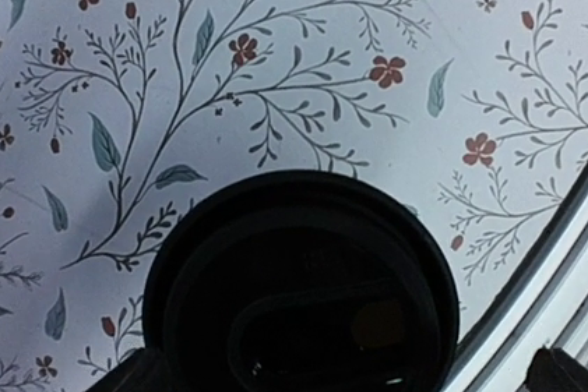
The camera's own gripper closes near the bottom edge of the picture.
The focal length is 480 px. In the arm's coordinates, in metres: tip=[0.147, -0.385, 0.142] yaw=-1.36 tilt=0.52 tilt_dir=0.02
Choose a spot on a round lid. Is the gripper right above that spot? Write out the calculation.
Round lid: pixel (300, 299)
Where the gripper would land: (342, 349)
Error right in the picture ≈ -0.010 m
Error up in the picture ≈ 0.014 m
Picture right, in the arm's axes = (cos(yaw), sin(yaw)) = (cos(-1.36), sin(-1.36)) = (0.209, -0.978)
Picture up, in the arm's axes = (-sin(yaw), cos(yaw)) = (0.978, 0.209)
Move = error right · picture right + error up · picture up = -0.010 · (0.209, -0.978) + 0.014 · (0.978, 0.209) = (0.012, 0.013) m
Target = tip + move = (0.147, -0.385) + (0.012, 0.013) = (0.159, -0.372) m
Length of the move = √(0.012² + 0.013²) = 0.018 m
Lined up (within 0.02 m)? 0.018 < 0.02, so yes
